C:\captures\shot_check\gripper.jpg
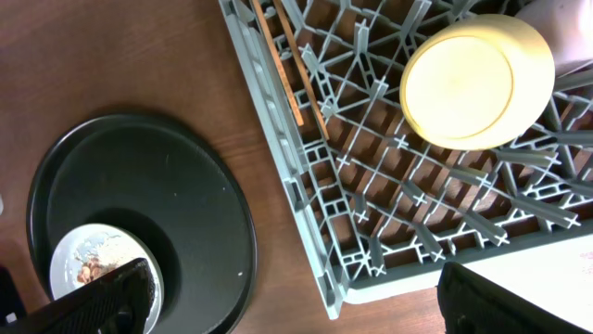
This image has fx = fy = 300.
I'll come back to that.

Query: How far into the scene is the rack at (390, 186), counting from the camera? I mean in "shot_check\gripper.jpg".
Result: Approximately 355 mm
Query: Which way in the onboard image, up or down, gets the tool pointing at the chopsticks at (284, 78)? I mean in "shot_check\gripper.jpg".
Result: Up
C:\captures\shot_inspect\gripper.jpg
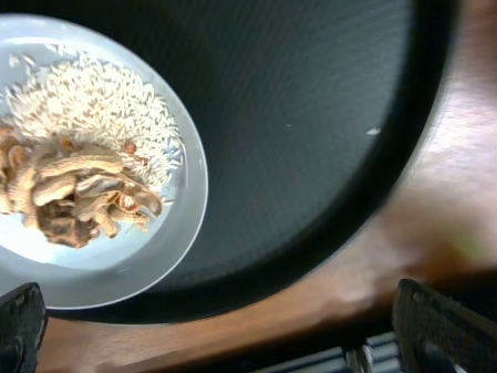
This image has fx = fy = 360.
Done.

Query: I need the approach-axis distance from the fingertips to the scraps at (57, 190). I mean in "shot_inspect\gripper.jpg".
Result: Approximately 109 mm
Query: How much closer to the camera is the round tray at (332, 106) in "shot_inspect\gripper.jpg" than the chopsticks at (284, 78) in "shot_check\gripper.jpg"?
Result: 116 mm
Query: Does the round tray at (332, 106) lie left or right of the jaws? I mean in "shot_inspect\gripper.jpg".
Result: Right
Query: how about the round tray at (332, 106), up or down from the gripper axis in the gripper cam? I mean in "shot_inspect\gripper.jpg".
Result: Up
